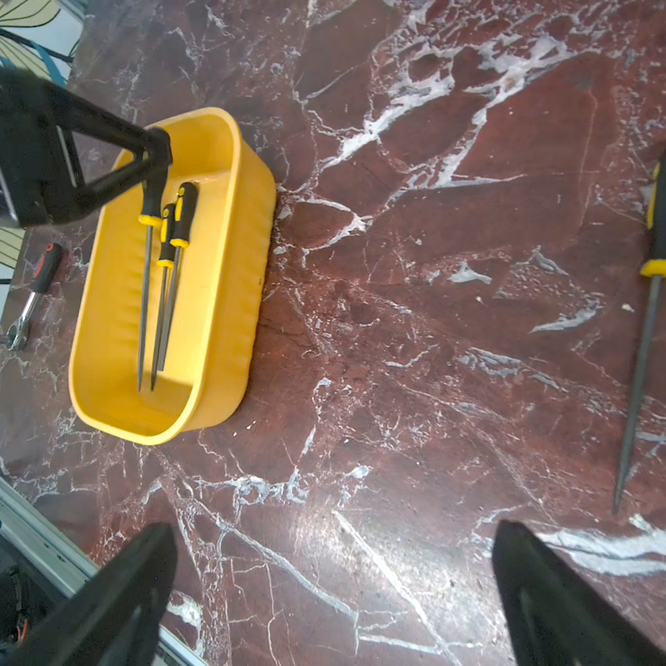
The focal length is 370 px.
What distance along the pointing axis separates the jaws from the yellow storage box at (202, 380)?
approx. 5.8 in
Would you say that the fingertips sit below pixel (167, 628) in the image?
no
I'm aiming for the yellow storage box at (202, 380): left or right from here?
left
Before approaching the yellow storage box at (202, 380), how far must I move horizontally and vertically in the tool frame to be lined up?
3.5 in left, 2.1 in down
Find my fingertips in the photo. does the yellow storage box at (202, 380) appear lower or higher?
higher
